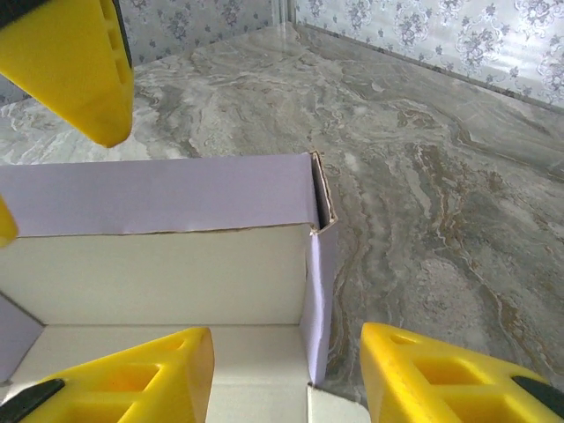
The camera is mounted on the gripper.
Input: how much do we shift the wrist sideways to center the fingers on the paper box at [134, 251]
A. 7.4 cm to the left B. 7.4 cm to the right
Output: A
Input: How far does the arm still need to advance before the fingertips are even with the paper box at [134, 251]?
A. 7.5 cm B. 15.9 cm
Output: A
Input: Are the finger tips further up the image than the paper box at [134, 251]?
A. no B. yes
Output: A
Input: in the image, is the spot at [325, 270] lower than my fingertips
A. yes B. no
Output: B
